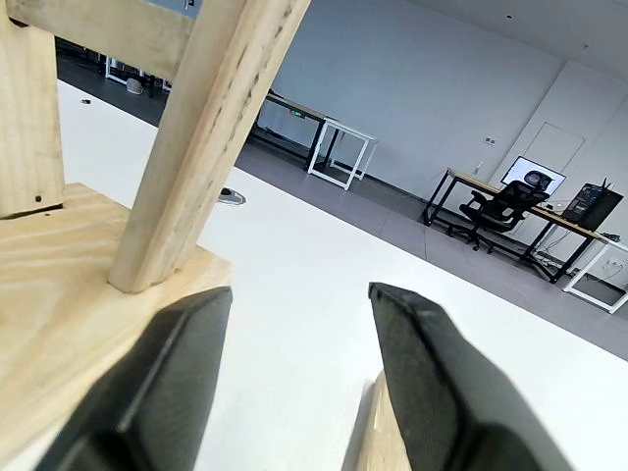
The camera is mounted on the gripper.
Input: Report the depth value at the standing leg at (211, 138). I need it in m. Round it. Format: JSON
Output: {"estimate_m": 0.14}
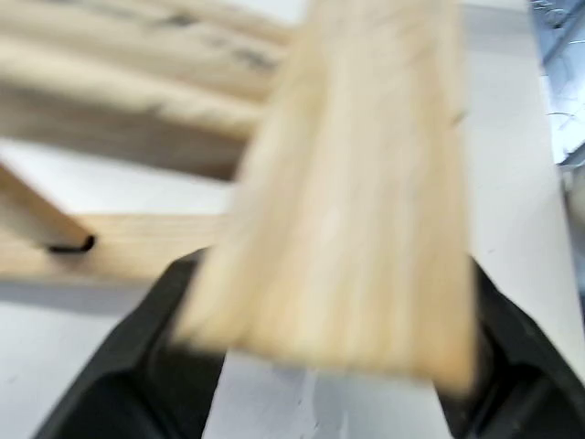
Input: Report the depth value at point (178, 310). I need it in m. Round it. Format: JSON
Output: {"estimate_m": 0.06}
